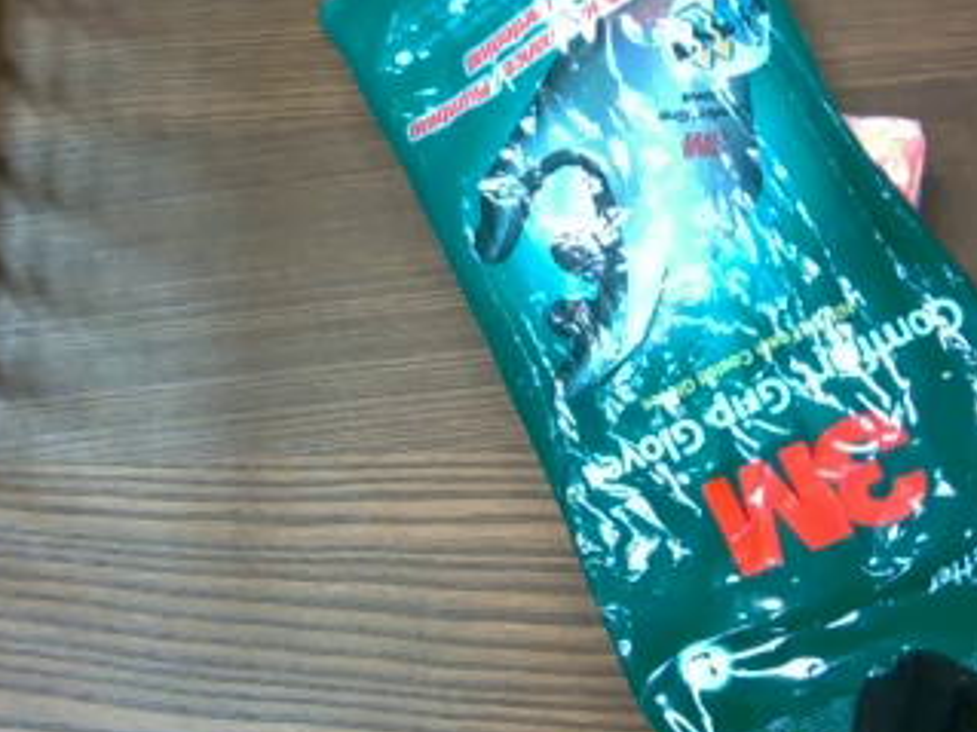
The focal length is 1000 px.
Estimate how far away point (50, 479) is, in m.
0.349
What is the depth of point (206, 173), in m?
0.358
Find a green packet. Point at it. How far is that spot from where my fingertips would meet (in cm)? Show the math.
Where the fingertips would meet: pixel (400, 704), depth ≈ 9.5 cm
Green packet: pixel (840, 500), depth ≈ 27.2 cm
Forward = object depth − fingertip depth = 27.2 − 9.5 = 17.7 cm
Right of the fingertips ≈ 11.9 cm
Down from the fingertips ≈ 0.7 cm
Distance = √(forward² + right² + down²) = √(17.7² + 11.9² + 0.7²) = 21.3 cm
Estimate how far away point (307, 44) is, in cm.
36.1
